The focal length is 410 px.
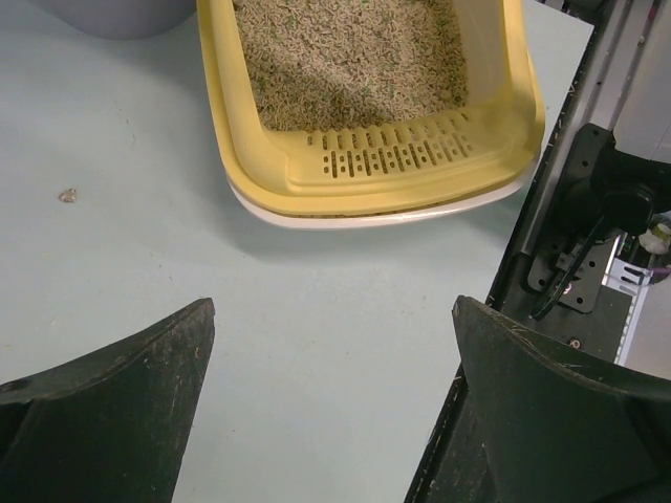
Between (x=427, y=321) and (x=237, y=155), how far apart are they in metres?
0.226

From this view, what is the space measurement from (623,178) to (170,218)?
1.278ft

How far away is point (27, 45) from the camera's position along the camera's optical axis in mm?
435

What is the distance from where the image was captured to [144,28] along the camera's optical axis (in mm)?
431

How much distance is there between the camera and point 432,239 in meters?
0.407

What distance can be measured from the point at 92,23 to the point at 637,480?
21.40 inches

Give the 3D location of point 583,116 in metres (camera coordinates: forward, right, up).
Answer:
(0.444, 0.267, 0.151)

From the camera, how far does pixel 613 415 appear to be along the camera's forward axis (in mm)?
63

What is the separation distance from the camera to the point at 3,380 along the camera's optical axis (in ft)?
1.182

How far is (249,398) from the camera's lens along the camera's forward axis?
367 millimetres

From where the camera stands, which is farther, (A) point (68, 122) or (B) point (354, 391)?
(A) point (68, 122)

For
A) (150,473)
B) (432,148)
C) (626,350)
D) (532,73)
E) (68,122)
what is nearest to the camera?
(150,473)

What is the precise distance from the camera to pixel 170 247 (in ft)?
1.289

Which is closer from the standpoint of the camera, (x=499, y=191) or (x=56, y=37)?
(x=499, y=191)

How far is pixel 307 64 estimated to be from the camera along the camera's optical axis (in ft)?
1.370

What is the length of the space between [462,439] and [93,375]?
35.6cm

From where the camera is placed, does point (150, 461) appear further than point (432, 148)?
No

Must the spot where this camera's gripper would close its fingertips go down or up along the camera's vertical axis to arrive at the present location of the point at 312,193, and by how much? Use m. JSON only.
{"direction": "up", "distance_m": 0.065}

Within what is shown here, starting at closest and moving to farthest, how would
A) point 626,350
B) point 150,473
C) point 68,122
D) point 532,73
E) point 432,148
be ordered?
point 150,473
point 432,148
point 532,73
point 626,350
point 68,122

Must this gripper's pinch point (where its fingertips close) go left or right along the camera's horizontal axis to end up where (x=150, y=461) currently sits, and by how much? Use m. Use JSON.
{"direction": "left", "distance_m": 0.044}

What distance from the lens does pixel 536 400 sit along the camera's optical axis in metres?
0.088

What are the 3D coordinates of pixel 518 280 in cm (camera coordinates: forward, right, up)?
(40.0, 17.6, -2.5)

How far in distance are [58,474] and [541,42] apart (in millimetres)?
559

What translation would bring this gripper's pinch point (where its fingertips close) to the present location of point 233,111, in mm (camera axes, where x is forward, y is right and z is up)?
(164, -79, 128)

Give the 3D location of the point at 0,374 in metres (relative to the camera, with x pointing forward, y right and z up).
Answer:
(0.361, -0.301, -0.107)

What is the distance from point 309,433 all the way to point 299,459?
0.023 m

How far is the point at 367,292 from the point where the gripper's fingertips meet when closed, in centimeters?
24.6
